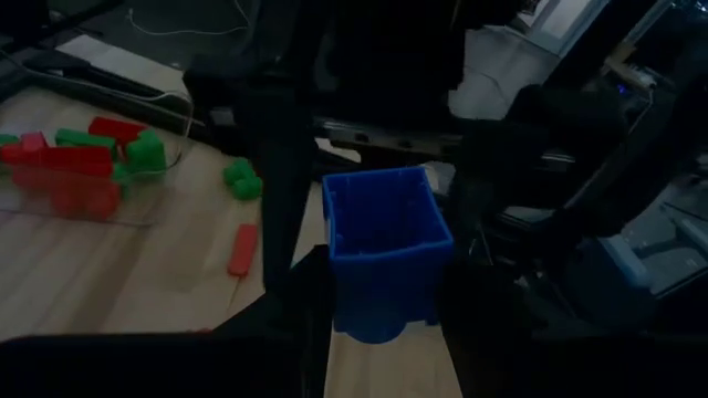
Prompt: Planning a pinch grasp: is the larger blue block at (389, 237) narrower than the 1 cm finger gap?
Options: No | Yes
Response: No

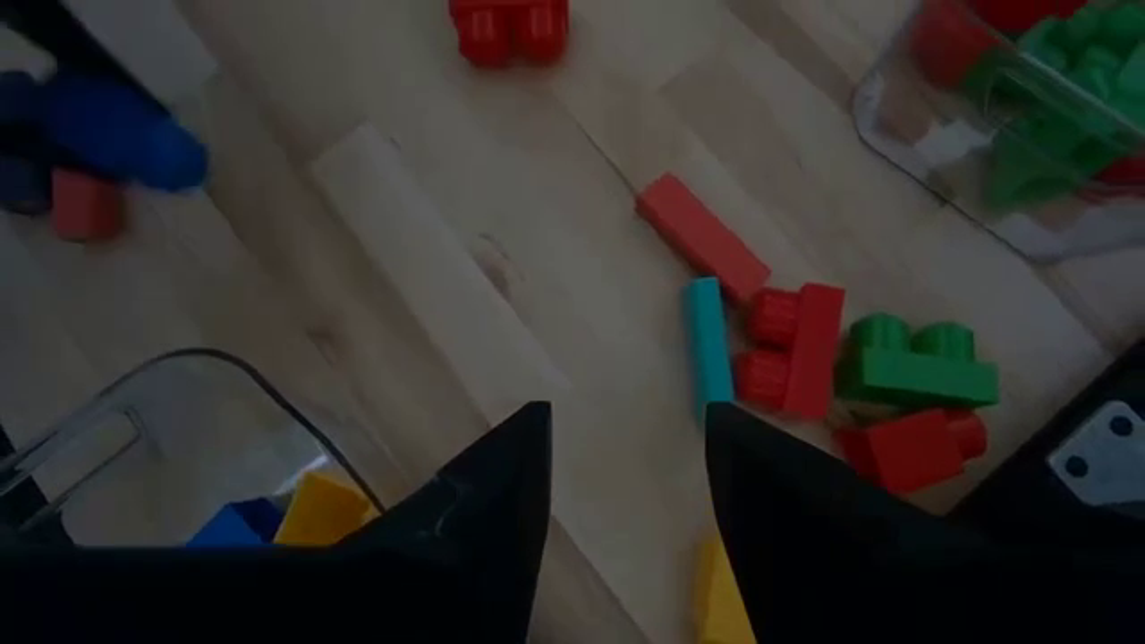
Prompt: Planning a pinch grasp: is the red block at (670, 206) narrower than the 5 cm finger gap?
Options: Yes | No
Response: Yes

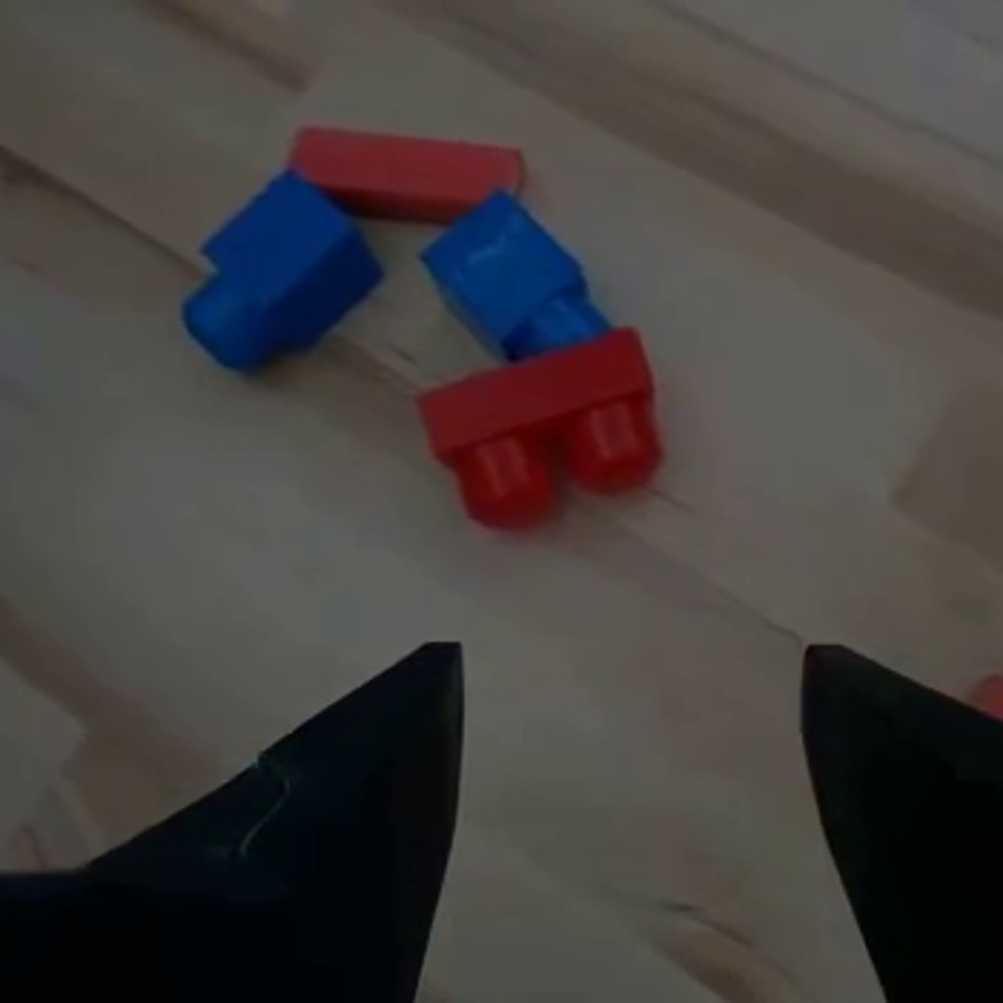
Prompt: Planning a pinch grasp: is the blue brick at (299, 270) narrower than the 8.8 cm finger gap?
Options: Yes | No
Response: Yes

